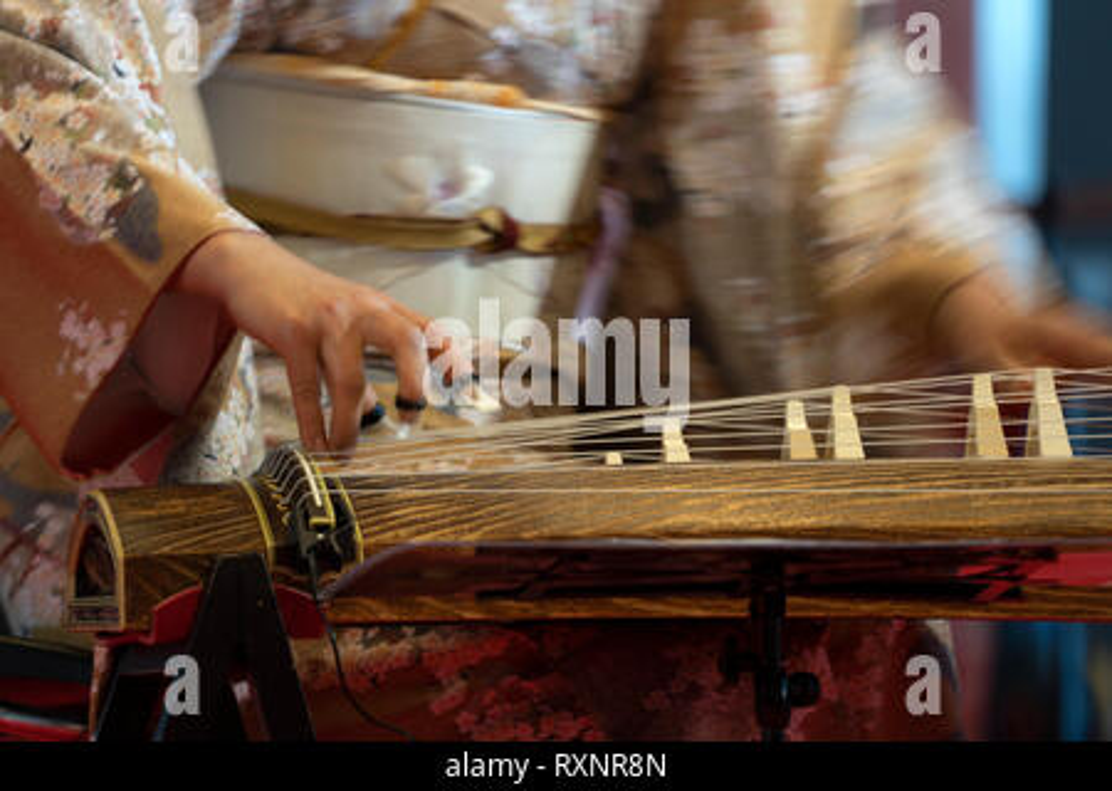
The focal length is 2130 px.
Can you tell how far the kimono sleeve seen at x=908, y=201 is from the camera (m)?
1.72
Can you tell how far the black metal stand seen at x=221, y=663 is from the camera (m)?
1.11
Can you tell how far the point at x=789, y=11 is from the camera (m)?
1.74
Can you tell how far the point at x=366, y=255 is from the camera (m)?
1.56
Can you tell how far the point at x=255, y=604 is from the camera (m)?
1.12
Can you tell how far the point at x=821, y=95 is from the camera (m)?
1.74
